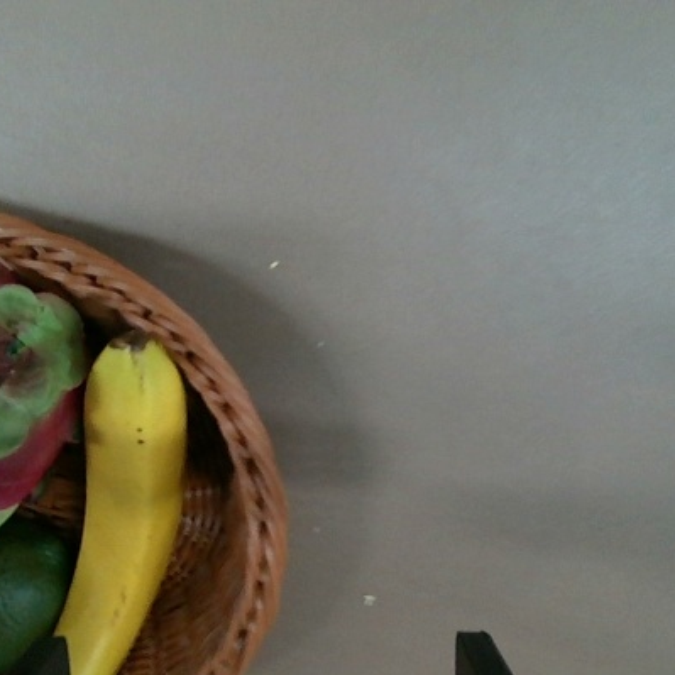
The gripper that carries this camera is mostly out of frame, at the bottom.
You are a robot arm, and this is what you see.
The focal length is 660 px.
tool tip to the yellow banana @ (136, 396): 3.9 inches
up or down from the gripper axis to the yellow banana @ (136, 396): up
